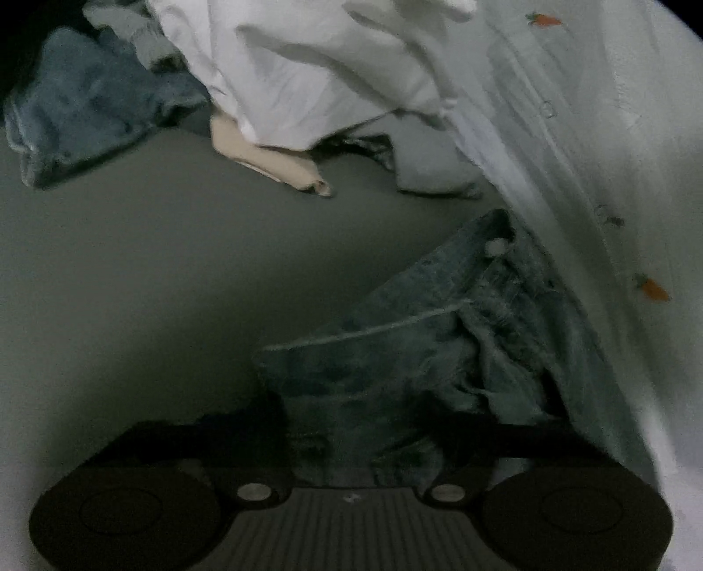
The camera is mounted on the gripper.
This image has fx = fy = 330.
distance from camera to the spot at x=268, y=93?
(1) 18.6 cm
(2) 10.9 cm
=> (1)
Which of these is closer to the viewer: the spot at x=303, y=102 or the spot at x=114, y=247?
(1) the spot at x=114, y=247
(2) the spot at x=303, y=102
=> (1)
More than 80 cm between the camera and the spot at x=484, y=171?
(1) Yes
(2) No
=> (2)
